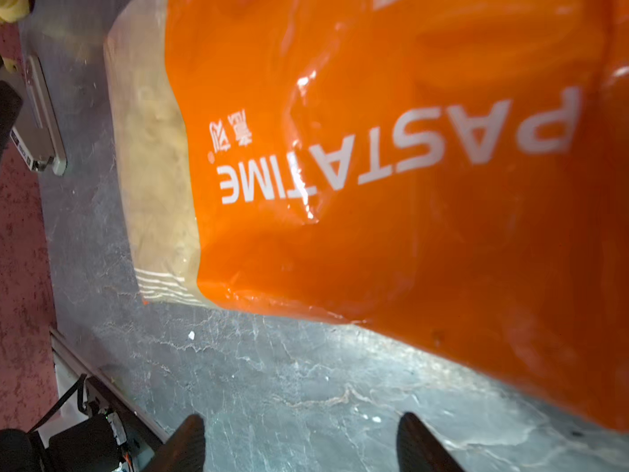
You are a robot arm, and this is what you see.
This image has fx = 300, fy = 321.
- I'm aiming for the orange bag seen at <419, 147>: left or right from here?
- right
- Up or down in my own frame, to aim at the orange bag seen at <419, 147>?
- up
- Report the depth value at the orange bag seen at <419, 147>.
- 87mm
